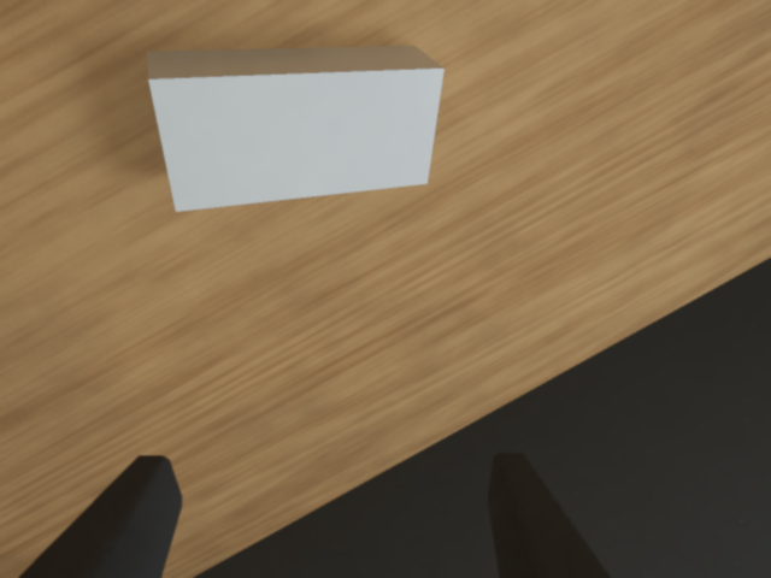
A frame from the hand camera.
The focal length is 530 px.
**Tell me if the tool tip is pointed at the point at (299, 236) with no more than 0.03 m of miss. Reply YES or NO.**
NO

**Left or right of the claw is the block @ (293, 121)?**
Left

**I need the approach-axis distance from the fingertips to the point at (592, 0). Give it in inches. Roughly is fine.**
Around 9 in

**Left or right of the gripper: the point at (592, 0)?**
Right

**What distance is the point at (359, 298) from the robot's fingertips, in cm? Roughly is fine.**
Around 23 cm

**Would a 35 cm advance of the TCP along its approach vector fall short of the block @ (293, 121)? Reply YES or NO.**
NO

